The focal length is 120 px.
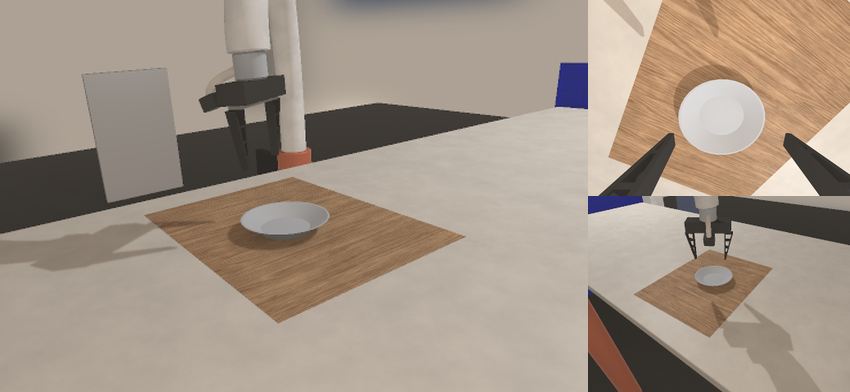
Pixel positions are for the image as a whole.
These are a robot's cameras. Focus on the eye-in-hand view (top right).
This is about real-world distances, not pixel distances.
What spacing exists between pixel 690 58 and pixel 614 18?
0.377 feet

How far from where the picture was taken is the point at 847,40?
0.17m

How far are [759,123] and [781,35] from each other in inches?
5.59

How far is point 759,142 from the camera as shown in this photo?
24.1 centimetres

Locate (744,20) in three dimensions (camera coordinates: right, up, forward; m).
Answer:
(0.035, 0.110, 0.166)

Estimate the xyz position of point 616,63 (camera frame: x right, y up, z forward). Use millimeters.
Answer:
(-163, 55, 186)

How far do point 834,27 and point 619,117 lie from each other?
382 mm

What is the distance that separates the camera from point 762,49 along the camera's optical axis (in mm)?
179

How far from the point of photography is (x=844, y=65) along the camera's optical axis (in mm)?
188

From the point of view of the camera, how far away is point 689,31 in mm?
170

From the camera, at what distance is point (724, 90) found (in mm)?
191

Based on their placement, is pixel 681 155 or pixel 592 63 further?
pixel 681 155

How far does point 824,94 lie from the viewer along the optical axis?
20.5cm

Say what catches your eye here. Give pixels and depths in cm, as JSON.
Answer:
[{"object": "plate", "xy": [721, 117], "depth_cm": 21.5}]

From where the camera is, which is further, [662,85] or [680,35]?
[662,85]

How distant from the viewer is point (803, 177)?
0.28 metres

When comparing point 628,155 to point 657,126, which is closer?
point 657,126
